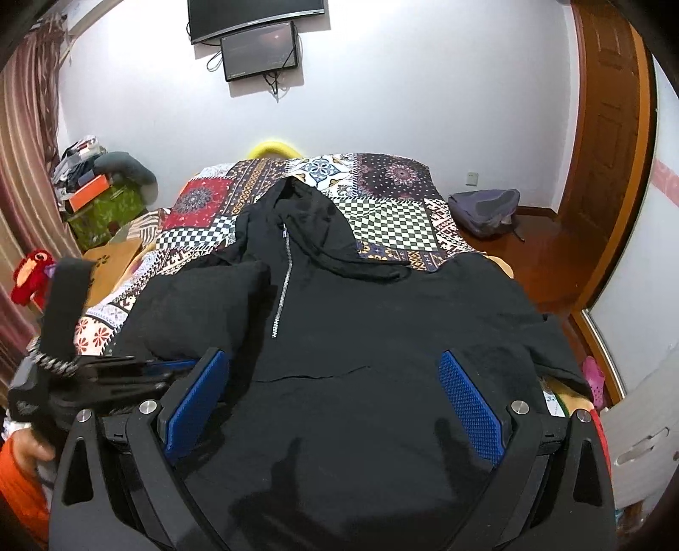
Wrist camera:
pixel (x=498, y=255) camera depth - 49.1 in
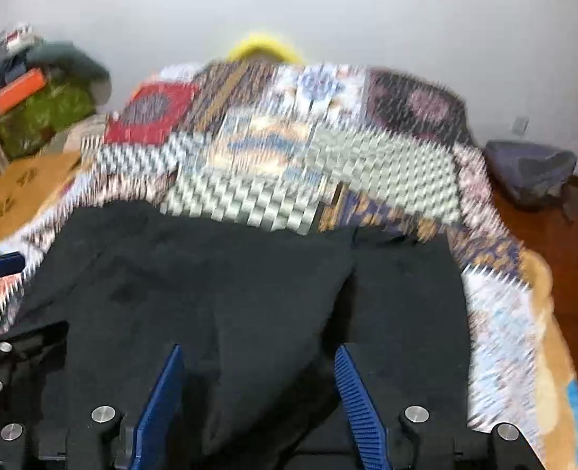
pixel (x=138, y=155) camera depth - 21.9 in
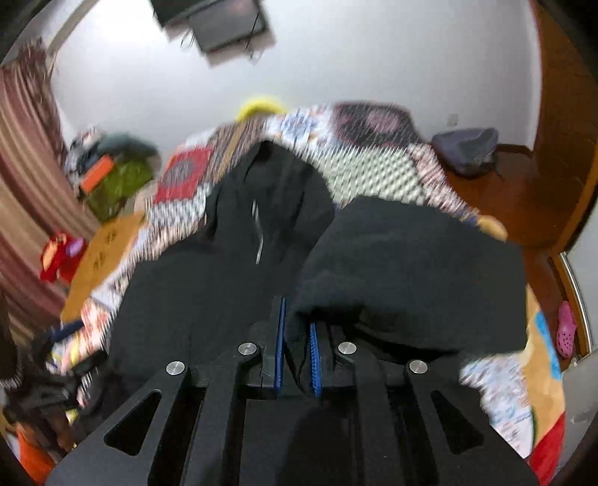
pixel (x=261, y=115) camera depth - 50.0 in
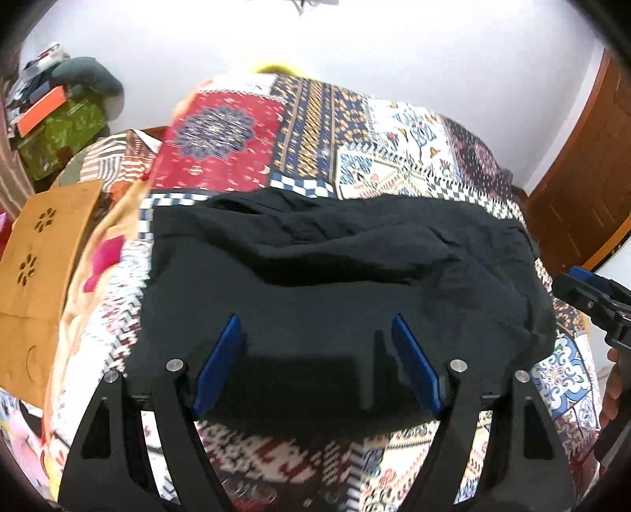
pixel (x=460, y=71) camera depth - 33.2 in
